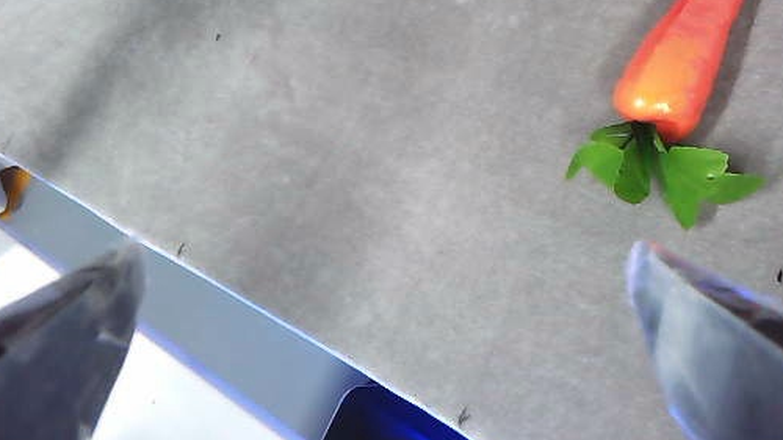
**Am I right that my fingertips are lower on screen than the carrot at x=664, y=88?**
Yes.

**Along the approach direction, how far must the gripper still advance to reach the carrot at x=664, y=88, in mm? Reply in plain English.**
The axial distance from the jaws to the carrot at x=664, y=88 is 202 mm.

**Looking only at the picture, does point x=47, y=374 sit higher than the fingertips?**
No.

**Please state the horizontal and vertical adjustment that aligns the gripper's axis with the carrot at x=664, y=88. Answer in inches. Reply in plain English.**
In the end effector's frame, pointing the fingers straight at the carrot at x=664, y=88 calls for a shift of 5.1 in right and 1.3 in down.

